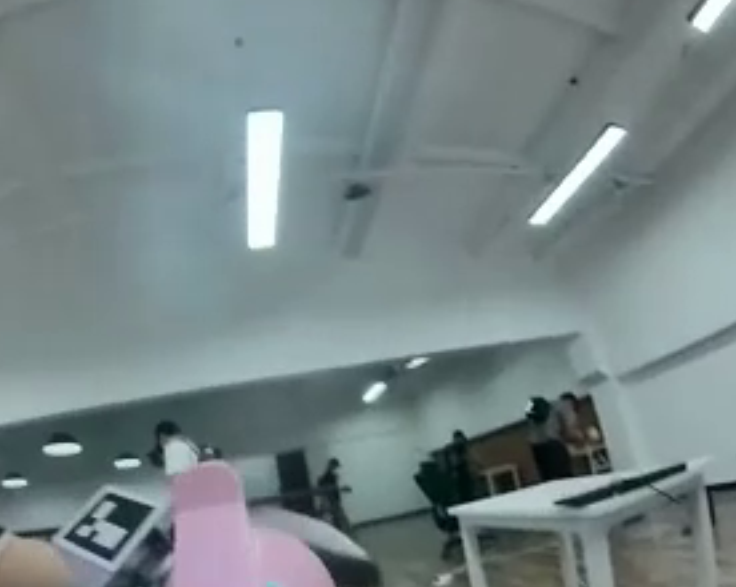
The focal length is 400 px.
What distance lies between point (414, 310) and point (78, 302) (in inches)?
156.54

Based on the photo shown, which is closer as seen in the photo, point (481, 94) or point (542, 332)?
point (481, 94)

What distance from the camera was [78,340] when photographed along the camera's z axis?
3745mm

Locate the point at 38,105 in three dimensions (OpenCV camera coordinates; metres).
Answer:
(-2.248, -1.580, 2.357)

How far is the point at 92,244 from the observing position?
11.973 feet

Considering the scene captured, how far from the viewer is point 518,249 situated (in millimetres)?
5829

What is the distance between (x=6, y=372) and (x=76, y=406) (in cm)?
106.4

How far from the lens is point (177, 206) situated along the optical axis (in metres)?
3.760

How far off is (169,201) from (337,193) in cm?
171.3

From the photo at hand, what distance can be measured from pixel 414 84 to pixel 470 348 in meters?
2.956

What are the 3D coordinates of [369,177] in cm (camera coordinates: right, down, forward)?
(3.3, -109.5, 400.1)

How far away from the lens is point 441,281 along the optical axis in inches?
207.91

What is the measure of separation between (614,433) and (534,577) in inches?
116.50

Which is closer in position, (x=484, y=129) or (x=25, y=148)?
(x=25, y=148)

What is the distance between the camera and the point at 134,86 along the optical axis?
264.4cm

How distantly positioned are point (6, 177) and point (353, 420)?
5661mm

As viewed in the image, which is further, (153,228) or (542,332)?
(542,332)

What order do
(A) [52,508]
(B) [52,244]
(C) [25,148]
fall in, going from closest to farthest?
(C) [25,148] → (B) [52,244] → (A) [52,508]

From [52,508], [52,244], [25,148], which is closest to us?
[25,148]

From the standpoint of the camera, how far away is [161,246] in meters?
4.091

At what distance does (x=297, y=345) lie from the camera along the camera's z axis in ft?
14.396

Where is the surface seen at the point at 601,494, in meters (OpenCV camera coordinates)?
(0.728, 0.539, 1.093)

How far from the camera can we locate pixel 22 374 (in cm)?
339.2
